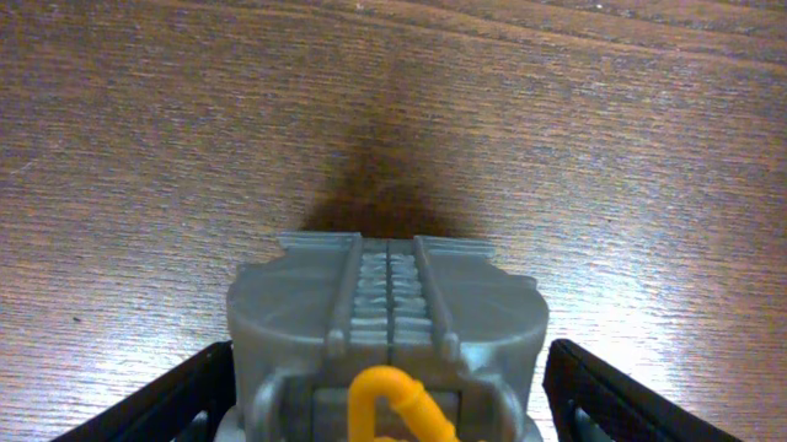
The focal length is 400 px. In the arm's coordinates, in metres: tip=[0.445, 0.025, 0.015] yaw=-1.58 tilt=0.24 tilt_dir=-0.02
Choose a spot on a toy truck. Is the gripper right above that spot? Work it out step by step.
Toy truck: pixel (387, 295)
Going straight down, the gripper lands at: (392, 314)
Gap right in the picture ≈ -0.001 m
Gap up in the picture ≈ 0.024 m
Picture right, in the arm's axes = (cos(yaw), sin(yaw)) = (cos(-1.58), sin(-1.58)) = (-0.009, -1.000)
Picture up, in the arm's axes = (-sin(yaw), cos(yaw)) = (1.000, -0.009)
Move = gap right · picture right + gap up · picture up = -0.001 · (-0.009, -1.000) + 0.024 · (1.000, -0.009) = (0.024, 0.001) m
Target = tip + move = (0.445, 0.025) + (0.024, 0.001) = (0.469, 0.026) m
Length of the move = √(0.024² + 0.001²) = 0.024 m
Lined up (within 0.02 m)? 0.024 ≥ 0.02, so no
